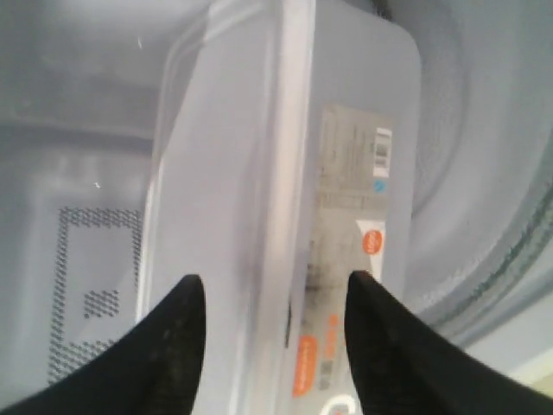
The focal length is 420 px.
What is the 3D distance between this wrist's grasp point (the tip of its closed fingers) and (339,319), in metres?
0.028

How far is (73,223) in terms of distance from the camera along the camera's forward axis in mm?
315

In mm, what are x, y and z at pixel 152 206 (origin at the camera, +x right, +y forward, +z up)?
(-63, 221, -9)

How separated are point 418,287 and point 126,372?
0.110 meters

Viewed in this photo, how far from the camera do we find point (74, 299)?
0.277 meters

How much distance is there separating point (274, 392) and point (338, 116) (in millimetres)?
85

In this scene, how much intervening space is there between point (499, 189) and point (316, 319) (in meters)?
0.068

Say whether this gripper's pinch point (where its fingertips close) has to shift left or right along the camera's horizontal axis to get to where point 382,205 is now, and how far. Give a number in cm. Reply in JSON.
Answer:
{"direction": "right", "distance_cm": 3.7}

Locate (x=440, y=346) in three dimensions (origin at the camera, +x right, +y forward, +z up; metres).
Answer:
(0.031, 0.079, -0.029)

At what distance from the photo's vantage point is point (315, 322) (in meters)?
0.130

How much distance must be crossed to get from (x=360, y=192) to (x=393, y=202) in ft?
0.053

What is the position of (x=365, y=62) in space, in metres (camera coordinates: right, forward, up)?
(0.030, 0.143, 0.042)

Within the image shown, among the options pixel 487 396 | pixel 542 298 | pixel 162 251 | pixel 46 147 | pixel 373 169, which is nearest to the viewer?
pixel 487 396

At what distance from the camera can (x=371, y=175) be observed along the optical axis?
143mm

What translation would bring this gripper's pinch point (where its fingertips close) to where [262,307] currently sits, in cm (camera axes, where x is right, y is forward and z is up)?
(-0.3, 0.2, -0.2)

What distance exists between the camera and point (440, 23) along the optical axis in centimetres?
15.0

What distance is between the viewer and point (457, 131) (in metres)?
0.144

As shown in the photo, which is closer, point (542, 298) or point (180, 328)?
point (180, 328)

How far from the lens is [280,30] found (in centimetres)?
12.9

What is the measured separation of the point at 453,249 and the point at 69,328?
0.756 ft

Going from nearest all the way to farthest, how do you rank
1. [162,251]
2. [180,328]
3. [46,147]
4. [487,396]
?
[487,396]
[180,328]
[162,251]
[46,147]

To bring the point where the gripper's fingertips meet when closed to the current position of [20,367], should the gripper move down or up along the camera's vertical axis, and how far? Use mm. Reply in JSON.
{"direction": "down", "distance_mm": 66}

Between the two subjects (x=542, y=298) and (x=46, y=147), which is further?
(x=46, y=147)

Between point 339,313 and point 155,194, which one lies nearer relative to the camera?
point 339,313

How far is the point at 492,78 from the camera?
0.133 meters

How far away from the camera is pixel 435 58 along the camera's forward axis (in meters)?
0.152

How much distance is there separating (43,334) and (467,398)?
0.854 ft
